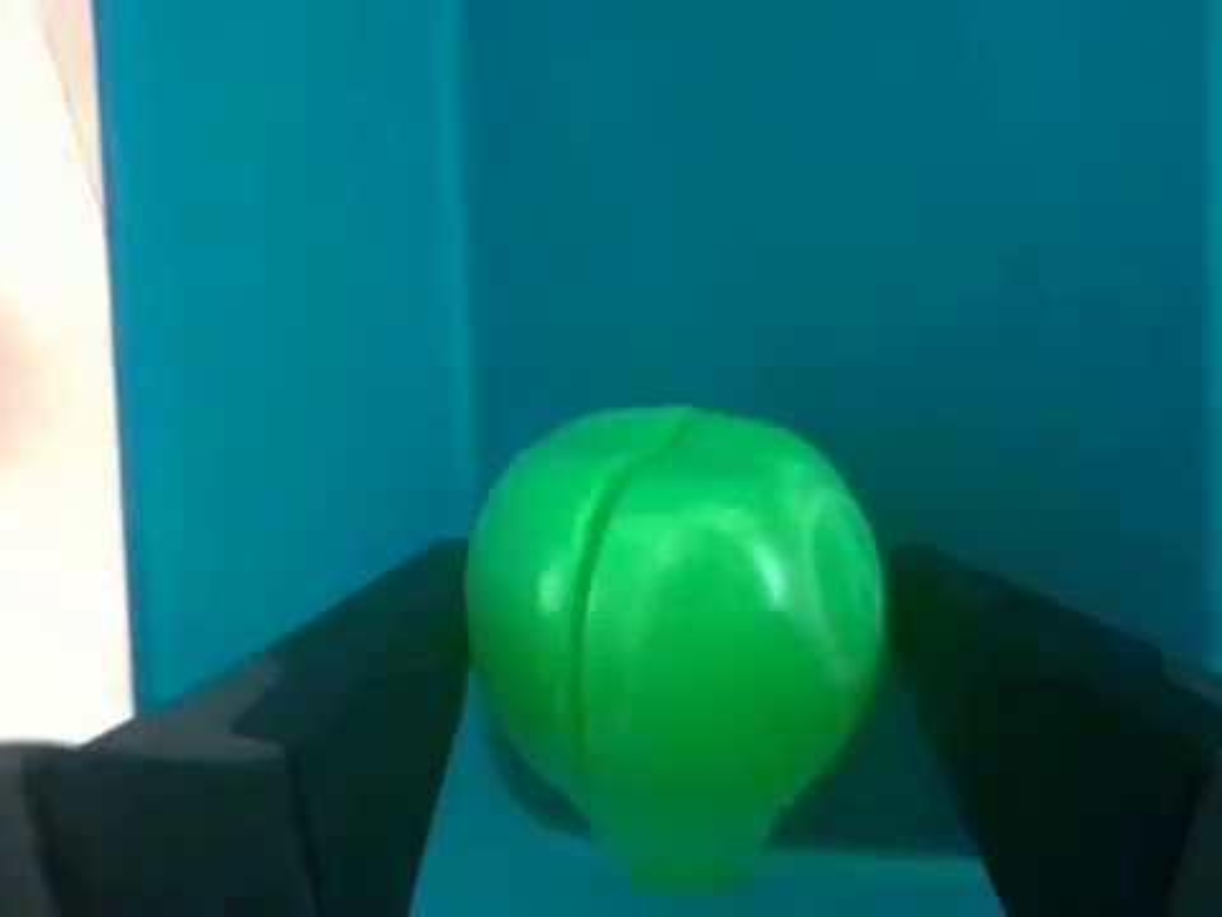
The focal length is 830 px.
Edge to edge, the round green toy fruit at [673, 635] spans 5cm.
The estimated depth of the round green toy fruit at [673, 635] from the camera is 8cm.
